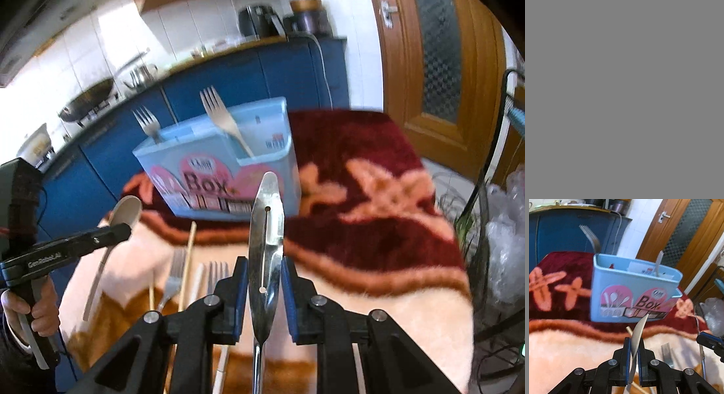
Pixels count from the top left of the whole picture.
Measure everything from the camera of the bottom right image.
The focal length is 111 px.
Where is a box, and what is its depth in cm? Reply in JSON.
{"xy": [630, 289], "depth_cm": 16.4}
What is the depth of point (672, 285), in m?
0.182
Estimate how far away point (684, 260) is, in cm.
123.8
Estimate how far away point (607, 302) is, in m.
0.171
